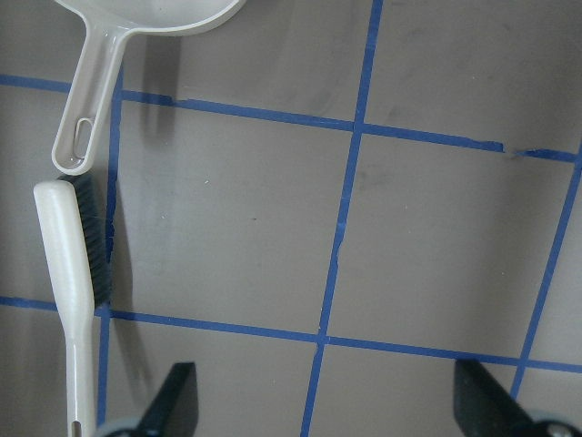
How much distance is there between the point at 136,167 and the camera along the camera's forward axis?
1.427 ft

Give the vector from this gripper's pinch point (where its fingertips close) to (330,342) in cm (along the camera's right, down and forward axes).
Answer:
(2.8, 8.5, 32.1)

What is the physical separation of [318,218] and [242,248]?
0.088 meters

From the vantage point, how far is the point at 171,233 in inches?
17.73

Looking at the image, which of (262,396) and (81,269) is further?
(262,396)

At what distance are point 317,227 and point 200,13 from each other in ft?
0.792

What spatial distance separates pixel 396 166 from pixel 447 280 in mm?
142

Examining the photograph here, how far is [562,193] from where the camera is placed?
44.6cm

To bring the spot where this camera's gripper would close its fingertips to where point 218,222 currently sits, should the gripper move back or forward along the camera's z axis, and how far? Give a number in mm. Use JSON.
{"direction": "forward", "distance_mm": 289}

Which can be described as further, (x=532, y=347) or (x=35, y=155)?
(x=532, y=347)

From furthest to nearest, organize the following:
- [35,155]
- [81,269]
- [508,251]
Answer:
[508,251]
[35,155]
[81,269]

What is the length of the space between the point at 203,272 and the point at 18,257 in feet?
0.657

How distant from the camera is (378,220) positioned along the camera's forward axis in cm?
45.0

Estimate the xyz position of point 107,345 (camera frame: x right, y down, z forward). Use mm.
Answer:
(-215, 148, 477)

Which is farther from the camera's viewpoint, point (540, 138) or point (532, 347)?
point (532, 347)

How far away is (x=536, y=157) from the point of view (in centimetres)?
43.8

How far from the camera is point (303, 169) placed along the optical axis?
0.438 m

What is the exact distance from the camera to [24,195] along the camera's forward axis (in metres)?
0.439

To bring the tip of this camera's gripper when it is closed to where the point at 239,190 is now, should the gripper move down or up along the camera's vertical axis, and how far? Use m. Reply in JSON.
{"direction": "up", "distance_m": 0.086}

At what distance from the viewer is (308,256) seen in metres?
0.458

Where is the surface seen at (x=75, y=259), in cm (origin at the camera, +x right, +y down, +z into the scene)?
(-20.8, 4.1, 39.5)

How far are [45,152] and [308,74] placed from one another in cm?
28.1

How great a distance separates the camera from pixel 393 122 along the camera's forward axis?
42.9cm

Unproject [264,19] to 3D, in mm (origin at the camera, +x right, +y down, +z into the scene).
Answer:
(-31, -189, 406)

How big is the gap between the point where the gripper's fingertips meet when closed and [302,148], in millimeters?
302

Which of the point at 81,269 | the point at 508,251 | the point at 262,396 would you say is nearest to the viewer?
the point at 81,269

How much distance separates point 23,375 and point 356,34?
52.7 cm
